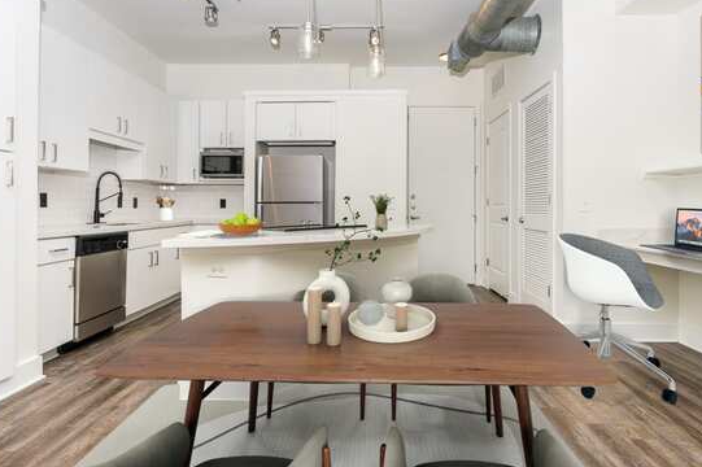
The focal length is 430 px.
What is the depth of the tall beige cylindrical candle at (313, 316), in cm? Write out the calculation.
Edge pixels: (314, 287), (313, 344)
True span ≈ 16.5 cm
Span in pixels = √((314 - 313)² + (344 - 287)²) = 57 px
Distance from the camera = focal length × true span / span in pixels = 430 × 16.5 / 57 = 124.5 cm
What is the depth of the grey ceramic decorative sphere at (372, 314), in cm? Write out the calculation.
Edge pixels: (357, 312), (384, 312)
True span ≈ 8.4 cm
Span in pixels = 384 - 357 = 27 px
Distance from the camera = focal length × true span / span in pixels = 430 × 8.4 / 27 = 133.8 cm
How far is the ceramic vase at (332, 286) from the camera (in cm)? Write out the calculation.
Edge pixels: (324, 268), (324, 325)
True span ≈ 19.4 cm
Span in pixels = 325 - 268 = 57 px
Distance from the camera = focal length × true span / span in pixels = 430 × 19.4 / 57 = 146.4 cm
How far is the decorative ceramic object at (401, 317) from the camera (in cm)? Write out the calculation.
Edge pixels: (401, 302), (401, 331)
True span ≈ 9.2 cm
Span in pixels = 331 - 302 = 29 px
Distance from the camera = focal length × true span / span in pixels = 430 × 9.2 / 29 = 136.4 cm
